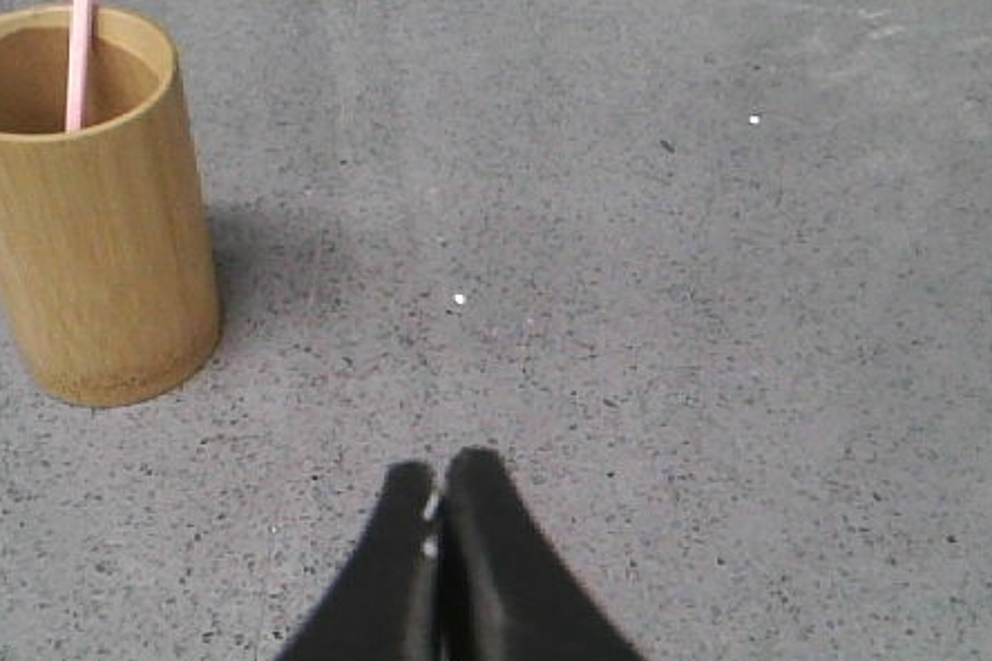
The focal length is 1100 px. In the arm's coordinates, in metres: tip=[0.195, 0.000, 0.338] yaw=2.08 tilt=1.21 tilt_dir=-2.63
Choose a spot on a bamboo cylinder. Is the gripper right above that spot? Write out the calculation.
Bamboo cylinder: pixel (90, 219)
Spot straight below the gripper: below the picture
Gap right in the picture ≈ -0.117 m
Gap up in the picture ≈ 0.203 m
Picture right, in the arm's axes = (cos(yaw), sin(yaw)) = (cos(2.08), sin(2.08)) = (-0.487, 0.873)
Picture up, in the arm's axes = (-sin(yaw), cos(yaw)) = (-0.873, -0.487)
Move = gap right × picture right + gap up × picture up = -0.117 × (-0.487, 0.873) + 0.203 × (-0.873, -0.487) = (-0.120, -0.201) m
Goal = tip + move = (0.195, 0.000) + (-0.120, -0.201) = (0.075, -0.201) m
Distance to move = √((-0.120)² + (-0.201)²) = 0.234 m
Lined up (within 0.02 m)? 0.234 ≥ 0.02, so no
